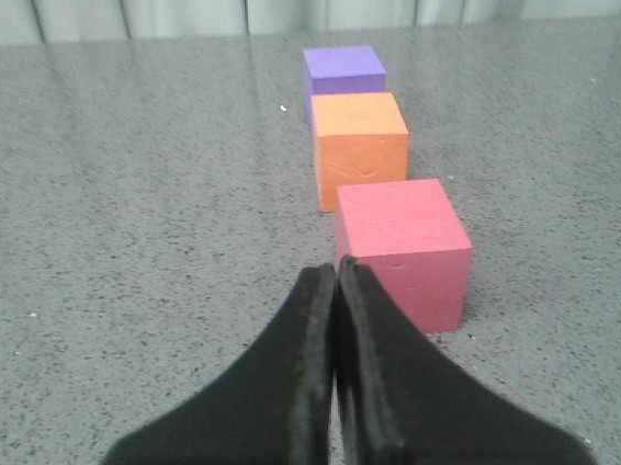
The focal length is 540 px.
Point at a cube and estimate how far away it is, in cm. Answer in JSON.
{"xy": [360, 131], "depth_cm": 35.1}
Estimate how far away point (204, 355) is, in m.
0.283
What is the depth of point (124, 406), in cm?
26.0
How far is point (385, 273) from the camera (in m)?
0.266
